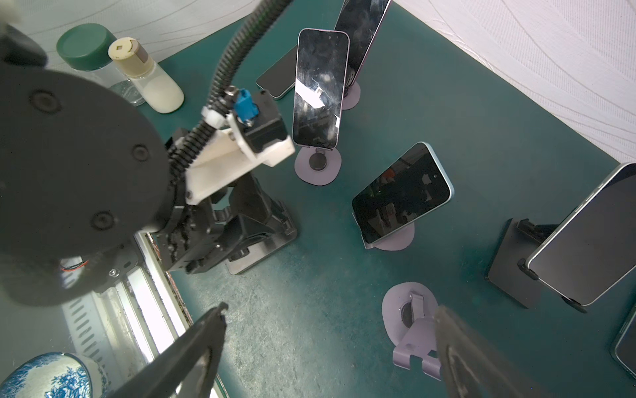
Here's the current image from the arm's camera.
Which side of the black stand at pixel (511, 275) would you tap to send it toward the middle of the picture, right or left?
right
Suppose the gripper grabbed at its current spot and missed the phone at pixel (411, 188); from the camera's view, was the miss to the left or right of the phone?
left
